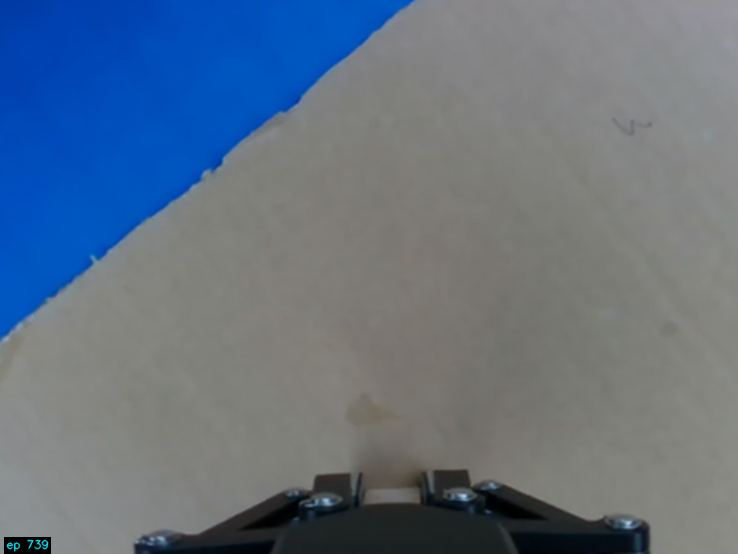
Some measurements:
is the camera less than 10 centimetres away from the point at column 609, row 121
No
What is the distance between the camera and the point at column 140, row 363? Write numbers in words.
Twenty-nine centimetres
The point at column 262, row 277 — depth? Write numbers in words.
Twenty-eight centimetres
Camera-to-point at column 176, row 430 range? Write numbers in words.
Twenty-nine centimetres
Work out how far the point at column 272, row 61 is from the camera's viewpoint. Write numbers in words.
Twenty-eight centimetres
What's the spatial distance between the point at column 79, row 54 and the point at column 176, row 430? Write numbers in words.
Fourteen centimetres
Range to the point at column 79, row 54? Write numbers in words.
Twenty-nine centimetres
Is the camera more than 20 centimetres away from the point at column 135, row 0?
Yes
